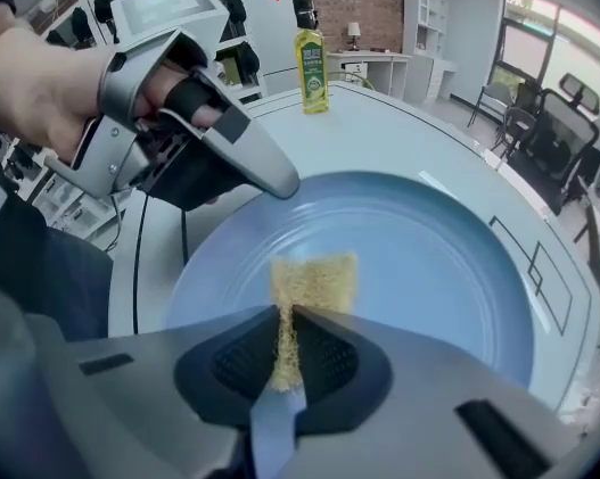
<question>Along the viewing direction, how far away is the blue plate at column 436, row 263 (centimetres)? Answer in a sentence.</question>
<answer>I'd estimate 11.8 cm.</answer>
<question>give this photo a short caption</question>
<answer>gripper holding a sponge over a plate</answer>
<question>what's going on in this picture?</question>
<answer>a gripper pinches a pale yellow, rough-textured piece over a big round dish on a table, with a second hand-held gripper alongside and a room with chairs and shelves behind.</answer>
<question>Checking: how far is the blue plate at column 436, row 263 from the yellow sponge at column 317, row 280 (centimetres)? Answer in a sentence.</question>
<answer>My estimate is 9.7 cm.</answer>
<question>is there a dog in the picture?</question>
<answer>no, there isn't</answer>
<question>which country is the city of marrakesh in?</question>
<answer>marrakesh is in morocco.</answer>
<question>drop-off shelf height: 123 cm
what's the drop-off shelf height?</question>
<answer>123 cm</answer>
